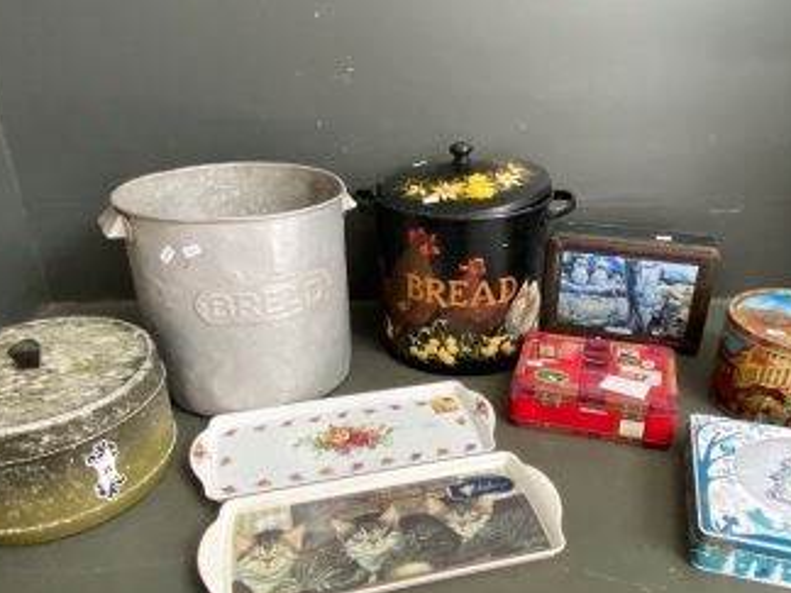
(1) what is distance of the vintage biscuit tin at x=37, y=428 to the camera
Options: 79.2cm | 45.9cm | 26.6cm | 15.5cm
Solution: 79.2cm
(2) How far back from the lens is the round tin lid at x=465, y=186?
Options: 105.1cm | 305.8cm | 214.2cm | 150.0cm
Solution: 105.1cm
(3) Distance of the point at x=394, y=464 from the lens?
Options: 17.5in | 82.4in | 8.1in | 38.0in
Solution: 38.0in
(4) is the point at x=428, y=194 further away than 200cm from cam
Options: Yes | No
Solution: No
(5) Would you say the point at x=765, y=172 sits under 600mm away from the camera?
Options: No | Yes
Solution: No
